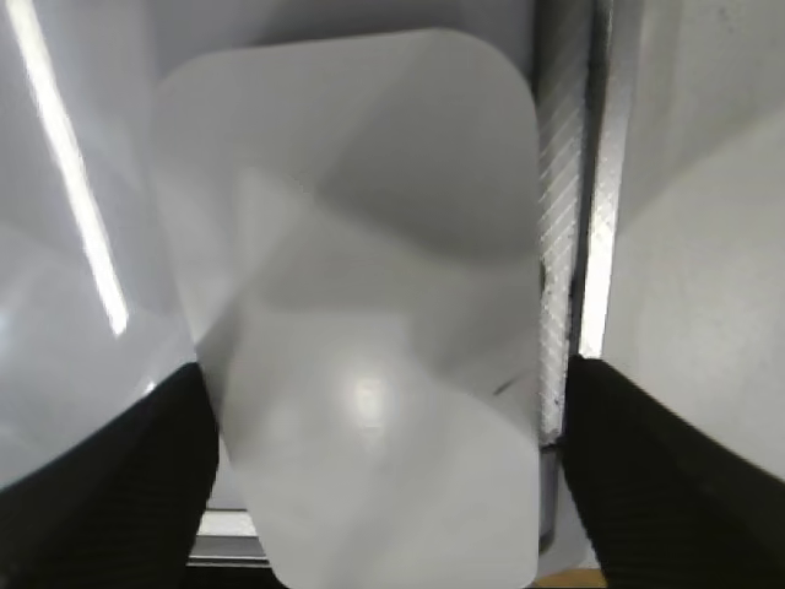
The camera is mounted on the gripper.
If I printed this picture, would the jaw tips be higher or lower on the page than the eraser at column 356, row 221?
Lower

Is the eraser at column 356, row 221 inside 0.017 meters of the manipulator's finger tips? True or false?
False

